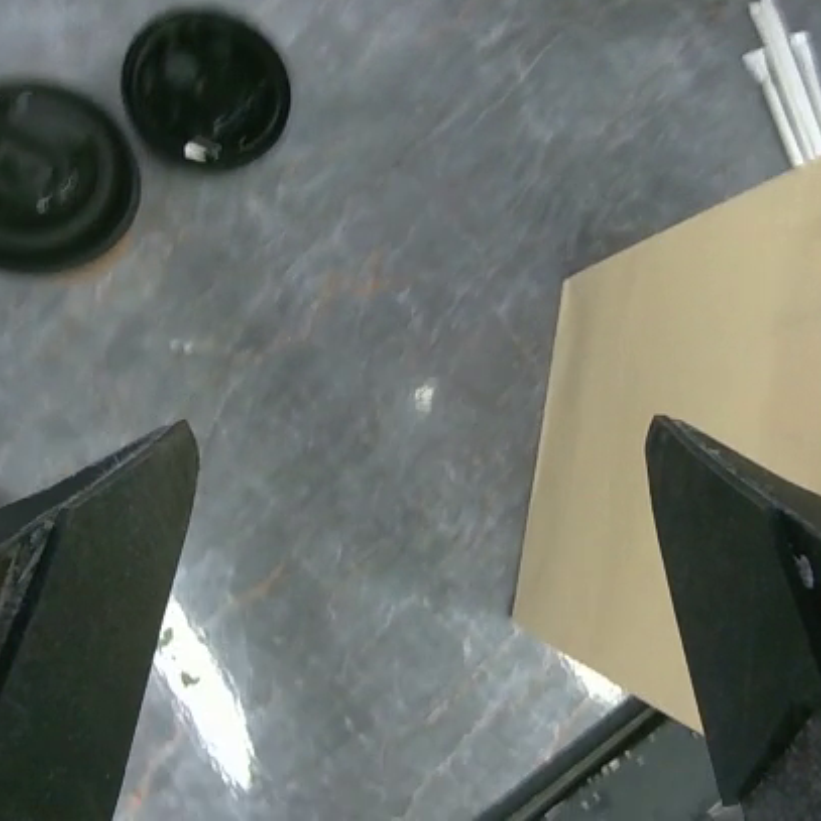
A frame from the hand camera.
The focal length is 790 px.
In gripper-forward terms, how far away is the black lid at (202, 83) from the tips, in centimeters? That'd be 31.2 centimeters.
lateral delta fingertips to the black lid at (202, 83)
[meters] From here, 0.124 meters left.
